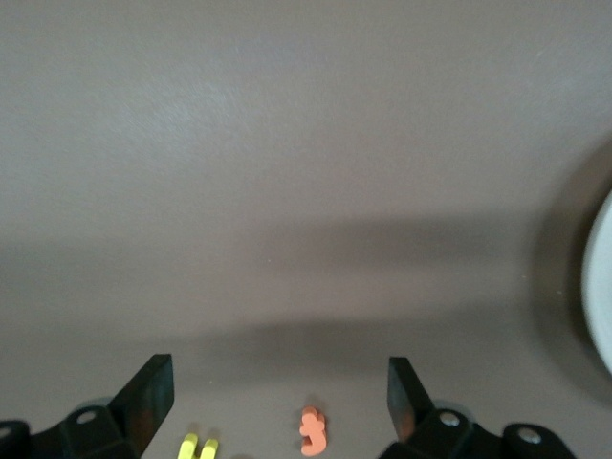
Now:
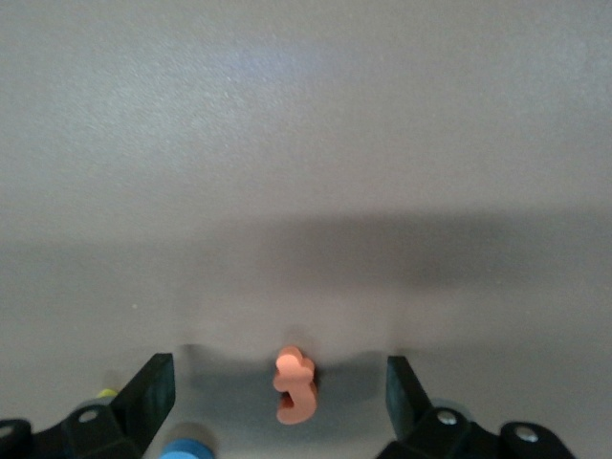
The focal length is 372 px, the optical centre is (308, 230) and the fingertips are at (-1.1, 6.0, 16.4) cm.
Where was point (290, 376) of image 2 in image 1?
[310, 426]
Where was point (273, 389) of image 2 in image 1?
[297, 432]
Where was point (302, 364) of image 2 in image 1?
[317, 418]
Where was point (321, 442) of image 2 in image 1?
out of view
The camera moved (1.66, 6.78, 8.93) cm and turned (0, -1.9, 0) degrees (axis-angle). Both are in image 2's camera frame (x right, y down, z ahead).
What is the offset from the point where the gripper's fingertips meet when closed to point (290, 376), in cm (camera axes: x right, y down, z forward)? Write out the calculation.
Same point in image 1: (310, 426)
Lens distortion: small
Without the rotation = (310, 426) rotated by (0, 1.9, 0) degrees = (322, 426)
Parallax in y = 426 − 376 = 50 px
Pixels from centre = 426 − 230 = 196 px
Depth = (focal length × move down − pixels from centre × move ahead) ÷ parallax = (372 × 6.78 − 196 × 8.93) ÷ 50 = (2522.16 − 1750.28) ÷ 50 = 771.88 ÷ 50 = 15.4 cm
Right of the camera = (x − centre x) × depth ÷ focal length = (290 − 308) × 15.4 ÷ 372 = -0.7 cm
Down from the camera = (y − centre y) × depth ÷ focal length = (376 − 230) × 15.4 ÷ 372 = 6.0 cm
From the fingertips = (right, down, depth) − fingertips = (-0.7, 6.0, 15.4) − (-1.1, 6.0, 16.4) = (0.4, 0.0, -1.0) cm
Is that point where the fingertips would close? yes
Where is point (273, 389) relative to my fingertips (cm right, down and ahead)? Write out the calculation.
Same point in image 1: (297, 432)
Lens distortion: small
Without the rotation = (297, 432) rotated by (0, 1.9, 0) degrees = (309, 432)
Parallax in y = 432 − 389 = 43 px
Pixels from centre = 432 − 230 = 202 px
Depth = (focal length × move down − pixels from centre × move ahead) ÷ parallax = (372 × 6.78 − 202 × 8.93) ÷ 43 = (2522.16 − 1803.86) ÷ 43 = 718.3 ÷ 43 = 16.7 cm
Right of the camera = (x − centre x) × depth ÷ focal length = (273 − 308) × 16.7 ÷ 372 = -1.6 cm
Down from the camera = (y − centre y) × depth ÷ focal length = (389 − 230) × 16.7 ÷ 372 = 7.1 cm
From the fingertips = (right, down, depth) − fingertips = (-1.6, 7.1, 16.7) − (-1.1, 6.0, 16.4) = (-0.5, 1.1, 0.3) cm
Is that point where the fingertips would close? maybe
